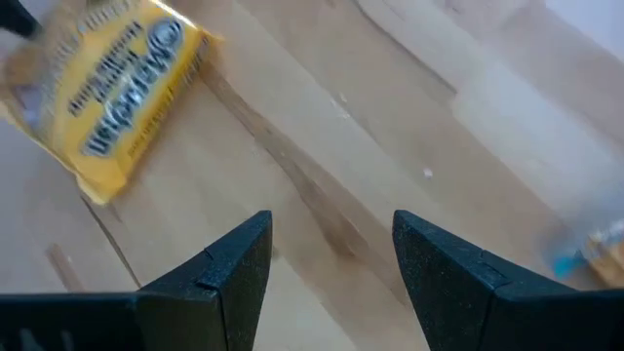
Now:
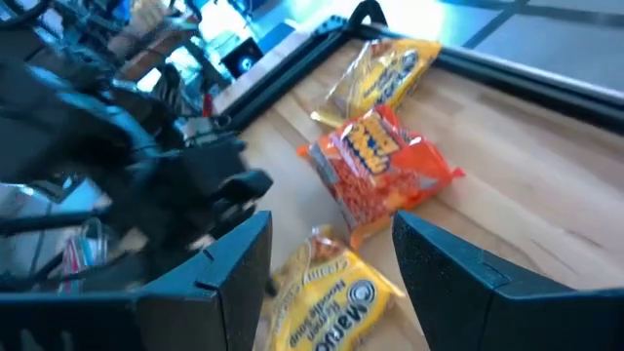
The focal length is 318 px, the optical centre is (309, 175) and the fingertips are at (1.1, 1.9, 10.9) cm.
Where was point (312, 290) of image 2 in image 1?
[95, 39]
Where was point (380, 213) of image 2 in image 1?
out of view
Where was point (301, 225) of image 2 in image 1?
out of view
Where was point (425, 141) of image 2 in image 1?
out of view
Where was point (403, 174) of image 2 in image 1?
out of view
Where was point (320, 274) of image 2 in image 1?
[102, 17]
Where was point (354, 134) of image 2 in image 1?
out of view
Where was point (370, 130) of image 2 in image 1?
out of view
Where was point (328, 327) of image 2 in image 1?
[126, 82]
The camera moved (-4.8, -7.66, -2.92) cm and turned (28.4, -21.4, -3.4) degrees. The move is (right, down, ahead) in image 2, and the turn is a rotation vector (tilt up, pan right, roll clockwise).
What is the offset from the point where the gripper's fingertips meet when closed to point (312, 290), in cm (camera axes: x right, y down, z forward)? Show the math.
Same point in image 1: (95, 39)
Lens distortion: small
Without the rotation = (95, 39) rotated by (-28.4, 21.4, 3.4) degrees = (251, 206)
Shift in y = 206 - 290 = -84 px
Pixels from centre = 206 - 175 = 31 px
Depth = (focal length * move down - pixels from centre * move ahead) / shift = (318 * (-7.66) - 31 * (-2.92)) / (-84) = (-2435.88 - (-90.52)) / (-84) = -2345.36 / (-84) = 27.9 cm
Right of the camera = (x - centre x) * depth / focal length = (312 - 309) * 27.9 / 318 = 0.3 cm
Down from the camera = (y - centre y) * depth / focal length = (290 - 175) * 27.9 / 318 = 10.1 cm
Offset = (right, down, depth) - fingertips = (0.3, 10.1, 27.9) - (1.1, 1.9, 10.9) = (-0.8, 8.2, 17.0) cm
Would closing now pinch that exact spot? no
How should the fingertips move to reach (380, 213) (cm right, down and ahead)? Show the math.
Same point in image 1: out of view, so can't triangulate
Depth by eye: about 29.8 cm
Right of the camera = (x - centre x) * depth / focal length = (380 - 309) * 29.8 / 318 = 6.7 cm
Down from the camera = (y - centre y) * depth / focal length = (213 - 175) * 29.8 / 318 = 3.6 cm
Offset = (right, down, depth) - fingertips = (6.7, 3.6, 29.8) - (1.1, 1.9, 10.9) = (5.6, 1.7, 18.9) cm
Would closing now pinch that exact spot? no
